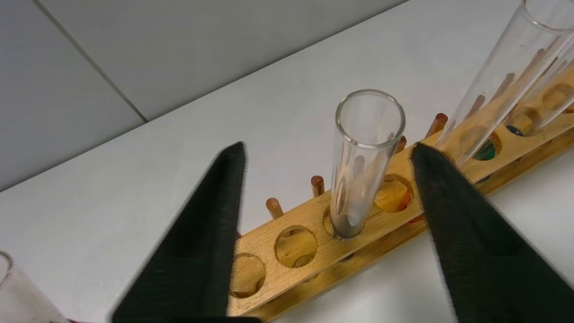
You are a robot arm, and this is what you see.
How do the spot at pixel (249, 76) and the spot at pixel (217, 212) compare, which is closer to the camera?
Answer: spot at pixel (217, 212)
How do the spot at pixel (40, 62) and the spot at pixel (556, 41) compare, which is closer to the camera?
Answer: spot at pixel (556, 41)
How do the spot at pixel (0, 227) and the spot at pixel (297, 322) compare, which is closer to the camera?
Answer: spot at pixel (297, 322)
